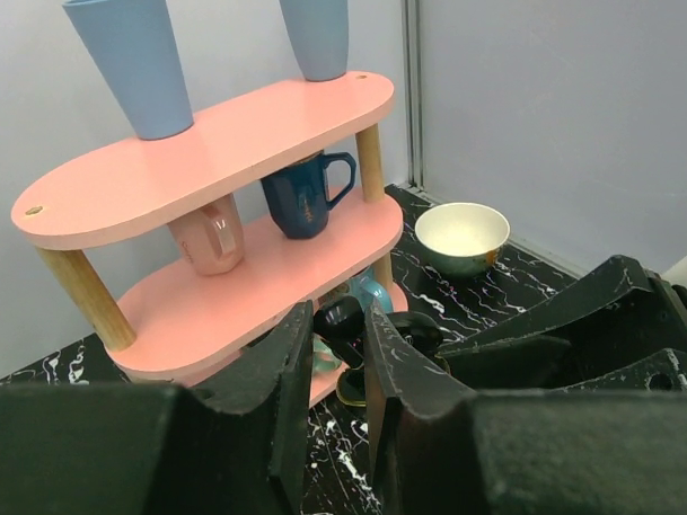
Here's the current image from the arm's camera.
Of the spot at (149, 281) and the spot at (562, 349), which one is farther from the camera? the spot at (149, 281)
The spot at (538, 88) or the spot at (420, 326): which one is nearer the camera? the spot at (420, 326)
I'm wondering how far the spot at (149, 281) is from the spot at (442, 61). approximately 64.9cm
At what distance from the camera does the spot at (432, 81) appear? approximately 86.8cm
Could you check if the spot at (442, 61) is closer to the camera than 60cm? no
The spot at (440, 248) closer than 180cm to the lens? yes
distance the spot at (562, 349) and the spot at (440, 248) approximately 58.8cm
